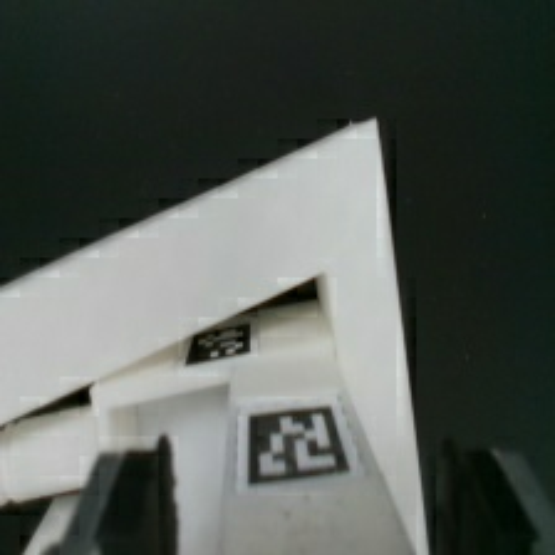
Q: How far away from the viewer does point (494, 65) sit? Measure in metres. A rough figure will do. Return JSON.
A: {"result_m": 0.14}
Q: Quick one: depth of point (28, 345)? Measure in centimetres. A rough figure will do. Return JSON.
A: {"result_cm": 11}
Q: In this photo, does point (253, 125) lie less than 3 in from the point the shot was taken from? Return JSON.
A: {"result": false}
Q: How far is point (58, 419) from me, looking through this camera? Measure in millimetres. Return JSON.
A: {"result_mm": 126}
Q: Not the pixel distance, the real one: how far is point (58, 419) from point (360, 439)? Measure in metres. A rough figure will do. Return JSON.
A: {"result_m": 0.10}
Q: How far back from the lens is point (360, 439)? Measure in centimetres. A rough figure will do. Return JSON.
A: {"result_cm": 8}
